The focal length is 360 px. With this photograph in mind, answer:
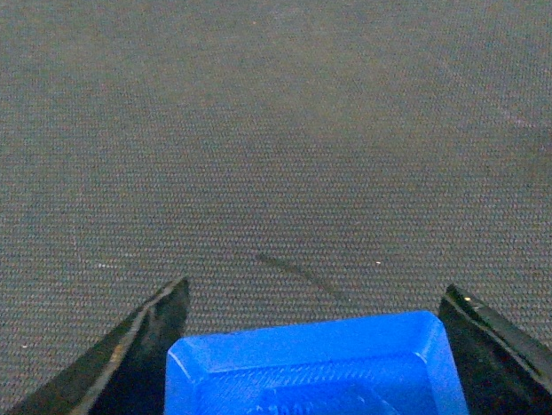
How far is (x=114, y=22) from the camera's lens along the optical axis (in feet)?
0.701

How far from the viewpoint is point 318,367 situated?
0.226ft

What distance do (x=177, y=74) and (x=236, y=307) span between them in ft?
0.418

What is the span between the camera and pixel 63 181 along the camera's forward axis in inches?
6.33

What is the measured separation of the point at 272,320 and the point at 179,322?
4.6 cm

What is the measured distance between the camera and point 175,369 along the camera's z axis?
0.074 m

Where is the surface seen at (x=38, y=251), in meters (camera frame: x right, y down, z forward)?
(-0.094, 0.017, 0.144)

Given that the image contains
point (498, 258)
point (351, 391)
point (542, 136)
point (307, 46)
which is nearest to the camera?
point (351, 391)

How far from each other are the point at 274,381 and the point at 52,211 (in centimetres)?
13.1

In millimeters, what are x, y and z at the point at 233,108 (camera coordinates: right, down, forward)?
(-20, -48, 175)

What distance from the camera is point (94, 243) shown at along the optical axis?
144mm

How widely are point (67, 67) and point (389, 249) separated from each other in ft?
0.626

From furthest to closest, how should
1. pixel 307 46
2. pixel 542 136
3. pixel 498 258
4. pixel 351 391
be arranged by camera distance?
pixel 307 46
pixel 542 136
pixel 498 258
pixel 351 391

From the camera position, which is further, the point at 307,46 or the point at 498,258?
the point at 307,46

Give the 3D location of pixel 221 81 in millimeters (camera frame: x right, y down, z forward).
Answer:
(-28, -64, 185)

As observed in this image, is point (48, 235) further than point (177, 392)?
Yes

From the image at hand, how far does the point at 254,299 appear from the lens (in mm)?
128

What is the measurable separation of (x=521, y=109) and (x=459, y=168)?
0.156ft

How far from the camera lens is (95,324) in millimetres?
128

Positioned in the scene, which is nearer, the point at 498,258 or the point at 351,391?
the point at 351,391

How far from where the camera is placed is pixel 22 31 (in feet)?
0.702

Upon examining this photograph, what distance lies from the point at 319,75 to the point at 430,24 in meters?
0.072

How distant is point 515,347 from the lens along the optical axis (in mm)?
70
